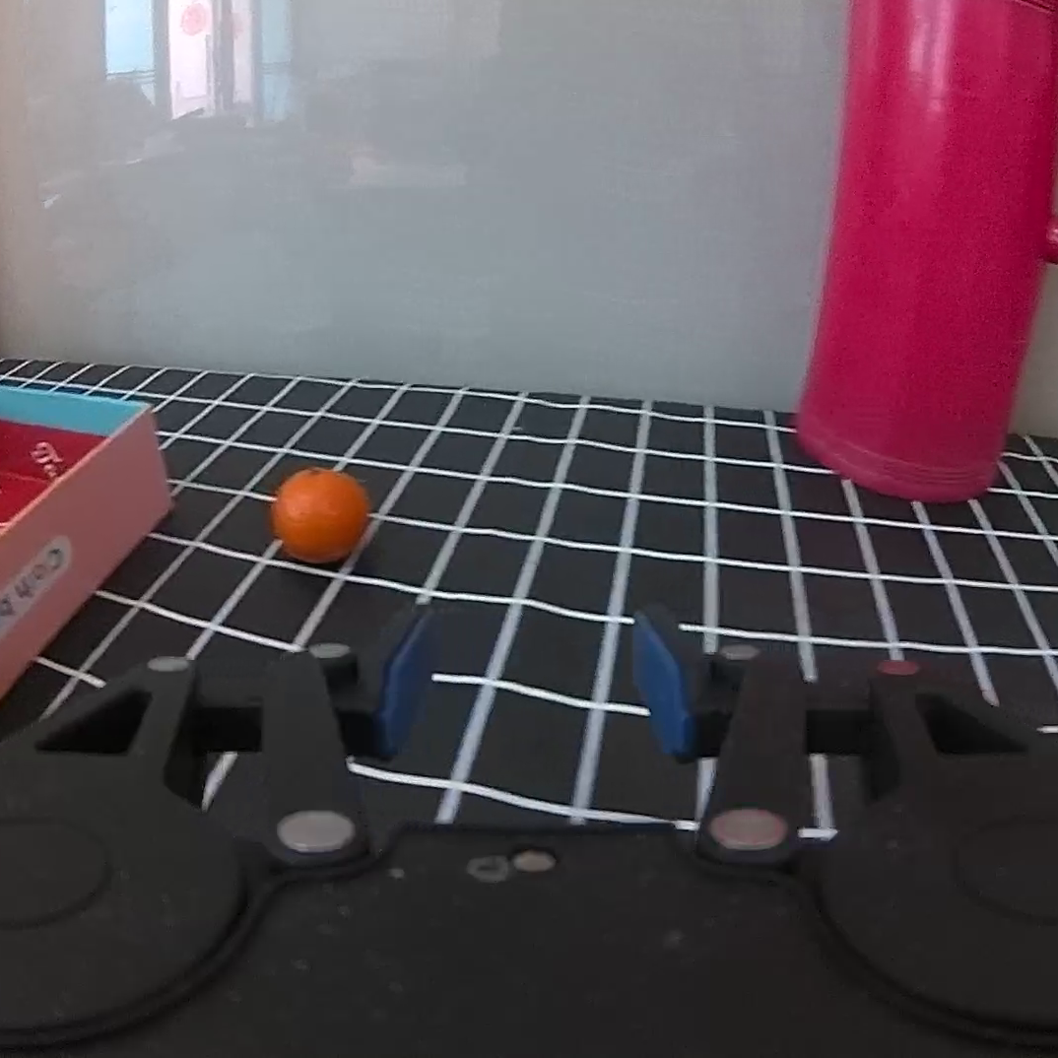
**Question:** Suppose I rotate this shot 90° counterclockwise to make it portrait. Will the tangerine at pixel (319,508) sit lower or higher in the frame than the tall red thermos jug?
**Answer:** lower

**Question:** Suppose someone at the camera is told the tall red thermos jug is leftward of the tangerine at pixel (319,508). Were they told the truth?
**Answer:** no

